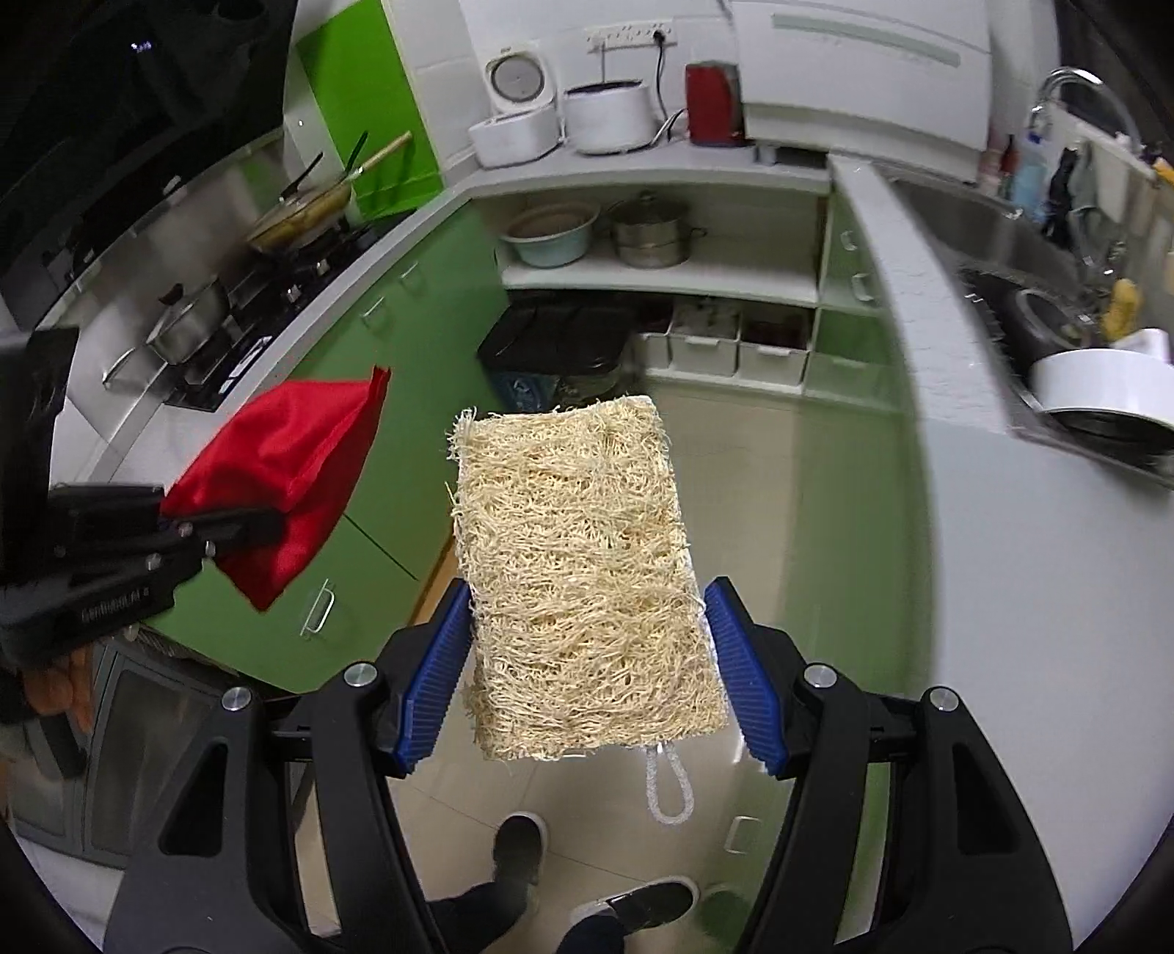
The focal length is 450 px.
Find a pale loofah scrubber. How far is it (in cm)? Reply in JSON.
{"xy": [580, 573], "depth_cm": 10.8}
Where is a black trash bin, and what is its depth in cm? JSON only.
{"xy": [558, 353], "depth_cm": 113.3}
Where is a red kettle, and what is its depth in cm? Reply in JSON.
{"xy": [714, 103], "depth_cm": 78.3}
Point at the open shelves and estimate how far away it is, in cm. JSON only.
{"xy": [661, 276], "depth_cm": 117.7}
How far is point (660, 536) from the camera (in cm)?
11.2
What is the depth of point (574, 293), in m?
1.287
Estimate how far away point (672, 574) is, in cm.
10.7
